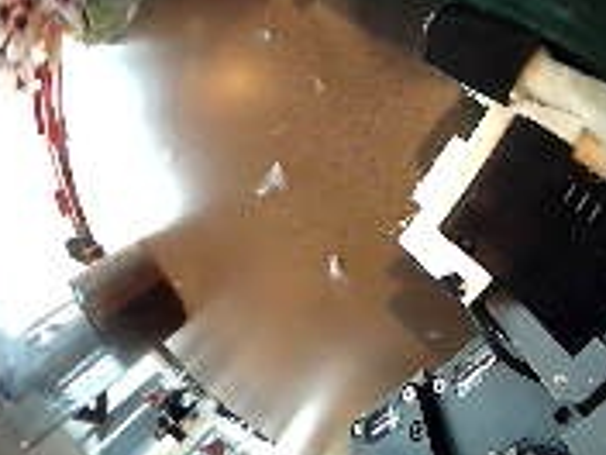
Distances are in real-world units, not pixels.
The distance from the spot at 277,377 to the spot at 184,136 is 19.2 cm.
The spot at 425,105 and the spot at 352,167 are 2.9 cm apart.
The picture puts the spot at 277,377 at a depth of 20.3 cm.
